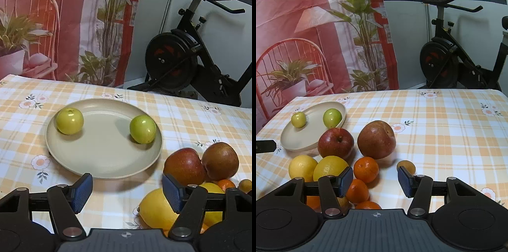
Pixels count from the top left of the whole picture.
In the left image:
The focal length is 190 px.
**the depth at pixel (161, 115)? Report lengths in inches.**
Around 16.5in.

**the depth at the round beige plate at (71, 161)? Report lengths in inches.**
Around 10.6in.

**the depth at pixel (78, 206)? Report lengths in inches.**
Around 3.7in.

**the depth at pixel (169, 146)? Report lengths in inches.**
Around 13.3in.

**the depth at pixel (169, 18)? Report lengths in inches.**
Around 58.2in.

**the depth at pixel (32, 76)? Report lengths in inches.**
Around 23.7in.

